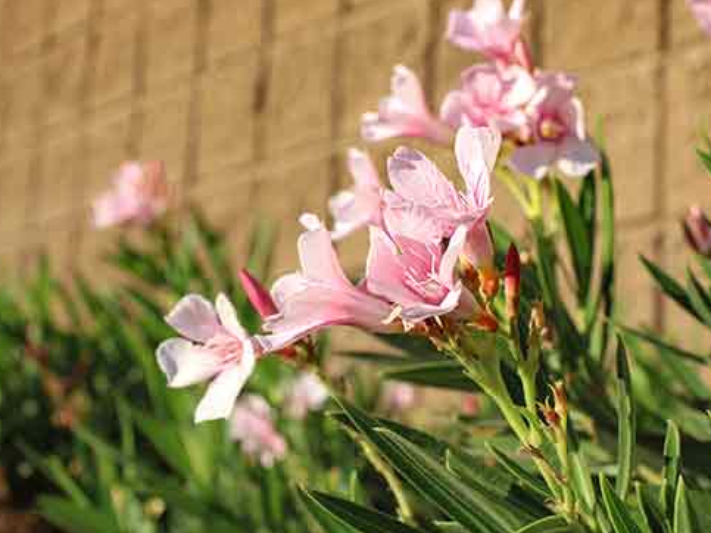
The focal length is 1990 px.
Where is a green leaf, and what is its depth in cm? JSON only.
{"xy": [381, 526], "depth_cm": 70.3}
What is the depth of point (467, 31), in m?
0.852
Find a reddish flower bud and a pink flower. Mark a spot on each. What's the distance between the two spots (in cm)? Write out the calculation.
Reddish flower bud: pixel (513, 281), depth ≈ 67.6 cm
Pink flower: pixel (442, 195), depth ≈ 64.1 cm
Gap in the image plane ≈ 3.8 cm
Depth gap = 67.6 - 64.1 = 3.5 cm
Total distance = sqrt(gap in the image plane^2 + depth gap^2) = sqrt(3.8^2 + 3.5^2) = 5.2 cm
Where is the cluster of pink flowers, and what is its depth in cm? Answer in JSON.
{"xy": [326, 292], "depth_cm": 65.2}
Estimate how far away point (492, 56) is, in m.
0.845
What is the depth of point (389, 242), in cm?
63.7
